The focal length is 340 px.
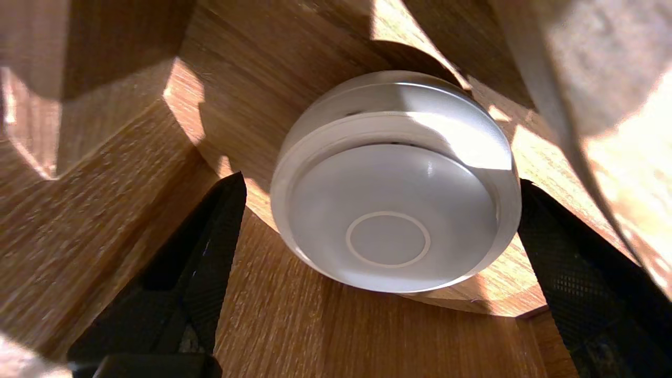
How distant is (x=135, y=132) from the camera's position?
15.3 centimetres

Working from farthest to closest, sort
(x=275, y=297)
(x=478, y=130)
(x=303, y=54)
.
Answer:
(x=275, y=297) > (x=303, y=54) > (x=478, y=130)

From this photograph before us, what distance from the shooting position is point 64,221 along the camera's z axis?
12.1cm

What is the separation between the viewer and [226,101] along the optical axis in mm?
161

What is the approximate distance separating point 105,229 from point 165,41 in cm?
7.8

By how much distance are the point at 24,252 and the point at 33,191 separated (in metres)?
0.021

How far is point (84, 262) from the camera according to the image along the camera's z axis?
124mm

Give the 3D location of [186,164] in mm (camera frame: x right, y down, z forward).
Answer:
(-78, -15, 177)

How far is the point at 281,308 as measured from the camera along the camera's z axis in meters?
0.199

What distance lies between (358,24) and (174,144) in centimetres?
10.8

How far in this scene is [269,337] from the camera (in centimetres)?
18.4

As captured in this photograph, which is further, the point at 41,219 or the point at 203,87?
the point at 203,87

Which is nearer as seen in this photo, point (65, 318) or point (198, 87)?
point (65, 318)

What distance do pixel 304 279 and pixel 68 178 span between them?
13.8 centimetres

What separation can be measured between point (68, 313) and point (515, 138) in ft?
0.607

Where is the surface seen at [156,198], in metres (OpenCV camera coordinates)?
(-0.083, 0.003, 0.156)

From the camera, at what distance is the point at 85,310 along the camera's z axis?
0.395ft

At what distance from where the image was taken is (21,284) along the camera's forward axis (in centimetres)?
10.7

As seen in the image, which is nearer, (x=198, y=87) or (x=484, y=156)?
(x=484, y=156)

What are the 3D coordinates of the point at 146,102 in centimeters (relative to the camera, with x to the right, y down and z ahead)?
(-8.7, -4.1, 15.4)

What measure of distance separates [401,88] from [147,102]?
11.9cm

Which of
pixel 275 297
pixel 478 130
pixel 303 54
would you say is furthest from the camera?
pixel 275 297

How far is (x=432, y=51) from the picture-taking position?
0.426ft
